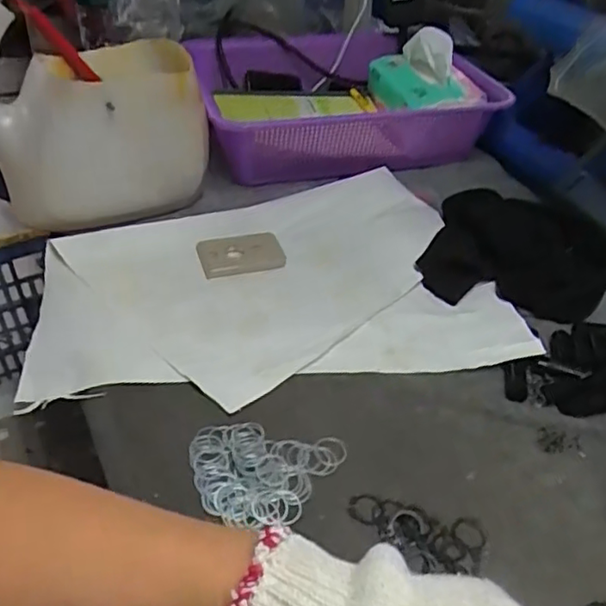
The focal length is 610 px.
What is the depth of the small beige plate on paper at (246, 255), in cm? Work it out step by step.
Edges: (199, 260), (282, 248)
Real size ≈ 8.0 cm
Size in pixels = √((282 - 199)² + (260 - 248)²) = 84 px
Depth = focal length · real size / size in pixels = 610 · 8.0 / 84 = 58.1 cm
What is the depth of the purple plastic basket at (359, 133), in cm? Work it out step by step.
Edges: (207, 112), (514, 94)
Real size ≈ 38.7 cm
Size in pixels = √((514 - 207)² + (112 - 94)²) = 308 px
Depth = focal length · real size / size in pixels = 610 · 38.7 / 308 = 76.6 cm
